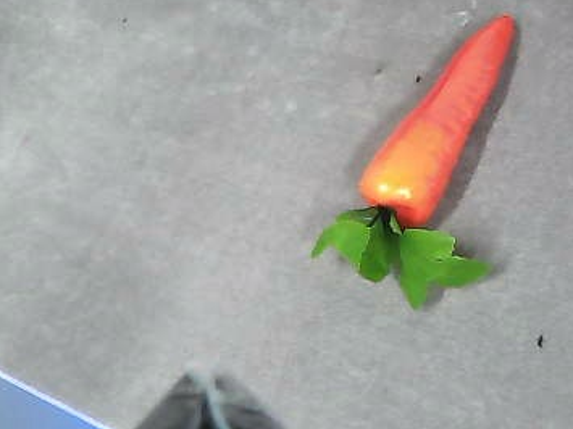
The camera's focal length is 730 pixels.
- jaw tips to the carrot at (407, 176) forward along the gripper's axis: 238 mm
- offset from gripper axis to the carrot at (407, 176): Right 102 mm, down 26 mm
